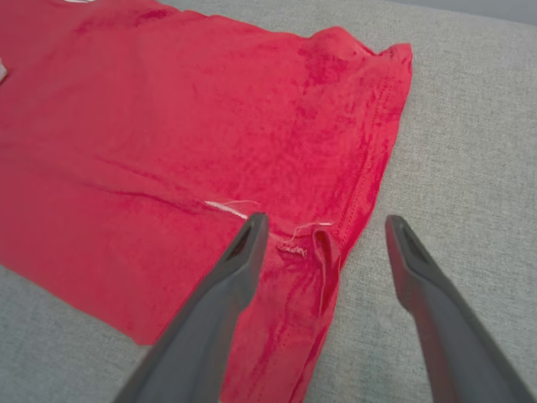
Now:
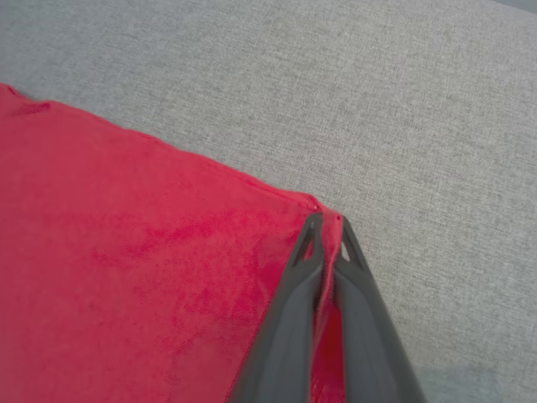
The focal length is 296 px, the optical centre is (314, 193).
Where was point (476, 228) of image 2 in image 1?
[477, 118]
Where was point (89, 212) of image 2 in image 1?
[206, 115]
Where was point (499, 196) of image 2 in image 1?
[489, 101]
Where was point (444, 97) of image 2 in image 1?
[441, 52]
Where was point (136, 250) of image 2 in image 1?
[241, 135]
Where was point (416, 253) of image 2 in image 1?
[438, 133]
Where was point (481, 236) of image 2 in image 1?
[482, 123]
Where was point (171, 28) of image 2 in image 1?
[253, 24]
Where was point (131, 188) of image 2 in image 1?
[235, 102]
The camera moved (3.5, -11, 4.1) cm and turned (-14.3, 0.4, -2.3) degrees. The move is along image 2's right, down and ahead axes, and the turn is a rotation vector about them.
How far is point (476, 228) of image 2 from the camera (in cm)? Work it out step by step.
Match in image 1: (477, 118)
Lens distortion: small
Without the rotation = (477, 118) rotated by (14.3, -0.4, 2.3) degrees = (495, 40)
Shift in y = 40 - 228 = -188 px
Pixels from centre = 40 - 193 = -153 px
Depth = (focal length * move down - pixels from centre * move ahead) / shift = (296 * (-11) - (-153) * 4.1) / (-188) = (-3256 - (-627.3)) / (-188) = -2628.7 / (-188) = 14.0 cm
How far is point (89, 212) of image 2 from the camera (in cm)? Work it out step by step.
Match in image 1: (206, 115)
Lens distortion: small
Without the rotation = (206, 115) rotated by (14.3, -0.4, 2.3) degrees = (197, 23)
Shift in y = 23 - 212 = -189 px
Pixels from centre = 23 - 193 = -170 px
Depth = (focal length * move down - pixels from centre * move ahead) / shift = (296 * (-11) - (-170) * 4.1) / (-189) = (-3256 - (-697)) / (-189) = -2559 / (-189) = 13.5 cm
